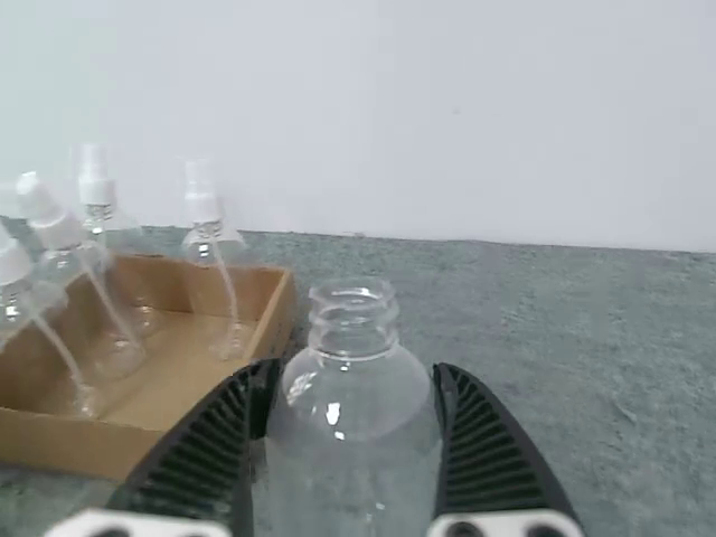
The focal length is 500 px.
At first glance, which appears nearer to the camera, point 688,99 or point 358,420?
point 358,420

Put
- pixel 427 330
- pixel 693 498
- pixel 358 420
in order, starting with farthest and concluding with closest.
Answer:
pixel 427 330
pixel 693 498
pixel 358 420

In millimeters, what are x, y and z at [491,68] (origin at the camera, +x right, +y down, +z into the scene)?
(103, -168, 423)

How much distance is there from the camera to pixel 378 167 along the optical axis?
1.561ft

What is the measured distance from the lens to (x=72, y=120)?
46.2 centimetres

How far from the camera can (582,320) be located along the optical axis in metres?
0.403

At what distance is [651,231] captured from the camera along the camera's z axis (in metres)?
0.488

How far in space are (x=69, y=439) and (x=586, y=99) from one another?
1.463ft

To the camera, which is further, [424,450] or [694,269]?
[694,269]

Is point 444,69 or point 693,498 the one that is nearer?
point 693,498

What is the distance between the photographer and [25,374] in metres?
0.320

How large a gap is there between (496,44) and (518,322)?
22.7 cm

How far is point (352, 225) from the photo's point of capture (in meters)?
0.511

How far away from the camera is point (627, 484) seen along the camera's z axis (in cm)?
28.4

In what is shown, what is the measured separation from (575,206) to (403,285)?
0.187 m

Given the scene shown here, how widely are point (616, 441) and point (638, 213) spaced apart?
10.05 inches

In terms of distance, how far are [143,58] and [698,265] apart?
1.740 ft

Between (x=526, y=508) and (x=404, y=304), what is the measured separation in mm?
337

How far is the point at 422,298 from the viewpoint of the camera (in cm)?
42.8

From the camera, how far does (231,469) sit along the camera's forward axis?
0.305 ft

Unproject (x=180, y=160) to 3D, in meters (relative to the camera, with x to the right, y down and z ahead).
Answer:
(-0.179, -0.104, 0.481)

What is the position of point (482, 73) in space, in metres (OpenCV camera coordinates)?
(0.096, -0.165, 0.425)

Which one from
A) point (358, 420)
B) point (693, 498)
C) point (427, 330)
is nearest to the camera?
point (358, 420)
